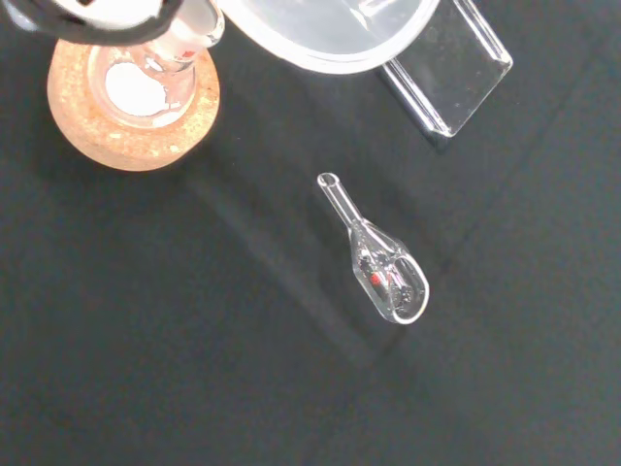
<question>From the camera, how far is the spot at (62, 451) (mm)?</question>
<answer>276</answer>
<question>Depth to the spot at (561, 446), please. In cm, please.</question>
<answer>43.7</answer>
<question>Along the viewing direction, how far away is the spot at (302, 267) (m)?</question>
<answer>0.350</answer>
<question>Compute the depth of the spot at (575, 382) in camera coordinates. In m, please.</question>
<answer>0.453</answer>
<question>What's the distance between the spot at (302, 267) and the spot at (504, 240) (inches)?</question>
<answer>6.7</answer>
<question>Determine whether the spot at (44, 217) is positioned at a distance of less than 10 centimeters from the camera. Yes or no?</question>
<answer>no</answer>
